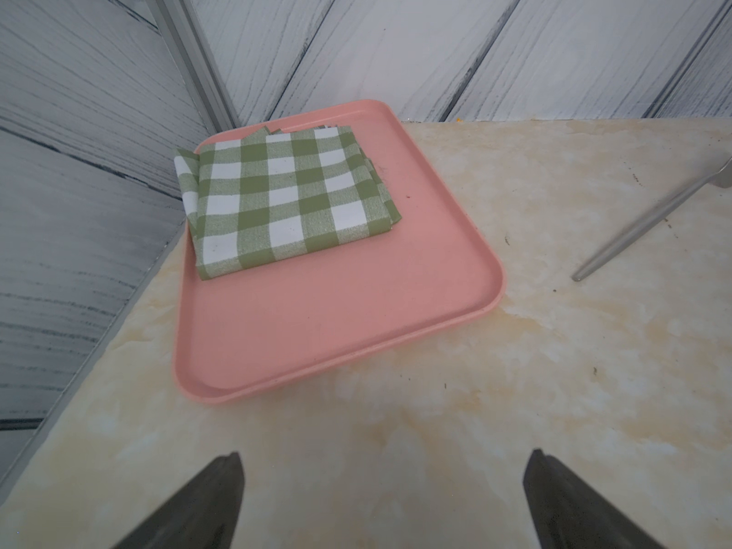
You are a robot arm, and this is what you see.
depth to the slim grey metal fork located at (657, 214): 23.5 cm
depth to the flat pink plastic tray located at (352, 309): 20.6 cm
depth to pixel (275, 293): 22.1 cm
depth to pixel (24, 180): 23.2 cm
